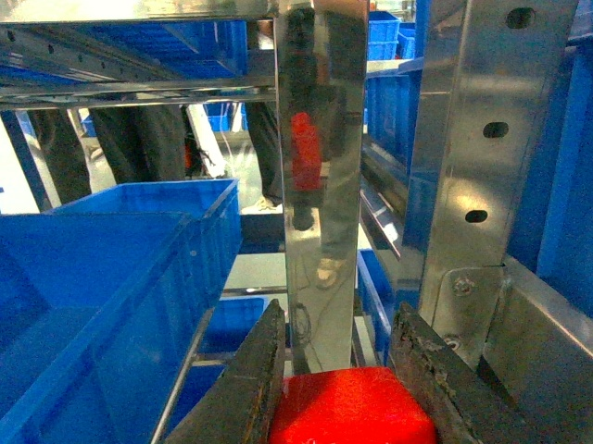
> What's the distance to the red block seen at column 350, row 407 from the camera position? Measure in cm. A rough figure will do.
7 centimetres
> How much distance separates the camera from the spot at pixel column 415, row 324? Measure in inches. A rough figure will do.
3 inches
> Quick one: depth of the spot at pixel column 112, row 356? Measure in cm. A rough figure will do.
32 centimetres
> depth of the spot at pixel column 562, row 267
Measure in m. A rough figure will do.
0.24 metres
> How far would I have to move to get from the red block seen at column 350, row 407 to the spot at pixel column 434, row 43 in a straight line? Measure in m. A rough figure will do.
0.19 metres
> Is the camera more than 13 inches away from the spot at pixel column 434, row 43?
nope
